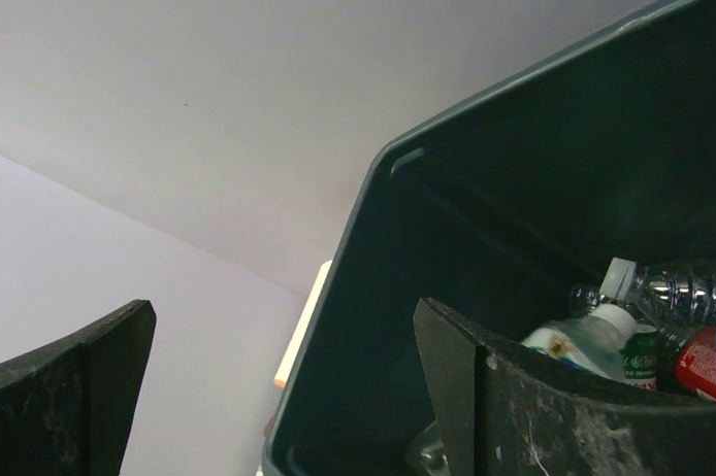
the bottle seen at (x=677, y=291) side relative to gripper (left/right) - Right
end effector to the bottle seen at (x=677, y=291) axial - 9cm
